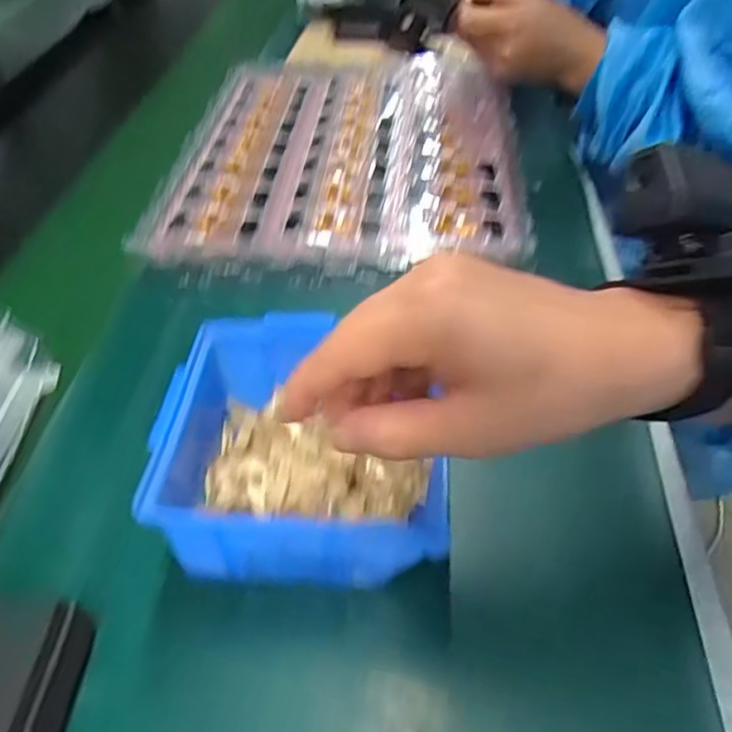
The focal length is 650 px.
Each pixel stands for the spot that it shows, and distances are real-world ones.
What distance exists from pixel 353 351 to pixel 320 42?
2.243ft

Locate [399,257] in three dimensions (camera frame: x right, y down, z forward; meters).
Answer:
(0.023, -0.075, 0.454)

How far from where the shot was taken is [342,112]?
636 mm

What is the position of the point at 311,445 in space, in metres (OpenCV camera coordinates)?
(-0.025, 0.036, 0.301)

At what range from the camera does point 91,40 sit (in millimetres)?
1007

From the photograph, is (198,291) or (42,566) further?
(198,291)

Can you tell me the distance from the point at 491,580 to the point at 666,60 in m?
0.403

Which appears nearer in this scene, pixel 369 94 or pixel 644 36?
pixel 644 36

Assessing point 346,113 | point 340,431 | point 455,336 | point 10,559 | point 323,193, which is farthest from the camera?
point 346,113

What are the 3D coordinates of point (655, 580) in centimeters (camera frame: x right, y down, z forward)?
(14.0, 10.4, 31.6)

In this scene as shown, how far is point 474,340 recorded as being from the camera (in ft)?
0.668

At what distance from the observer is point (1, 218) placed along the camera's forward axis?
1.273 meters

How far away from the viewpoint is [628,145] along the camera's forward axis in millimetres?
536

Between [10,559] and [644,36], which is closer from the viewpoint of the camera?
[10,559]

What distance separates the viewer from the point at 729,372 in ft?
0.743

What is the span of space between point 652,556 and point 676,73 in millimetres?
353

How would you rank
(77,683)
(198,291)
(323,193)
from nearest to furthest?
(77,683), (198,291), (323,193)

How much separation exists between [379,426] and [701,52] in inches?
15.75

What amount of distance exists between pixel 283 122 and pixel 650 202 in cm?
46.9

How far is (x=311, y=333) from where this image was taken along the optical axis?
1.141 ft

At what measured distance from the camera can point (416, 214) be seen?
490 mm

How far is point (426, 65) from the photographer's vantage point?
0.658 m

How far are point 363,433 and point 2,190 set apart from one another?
1273mm
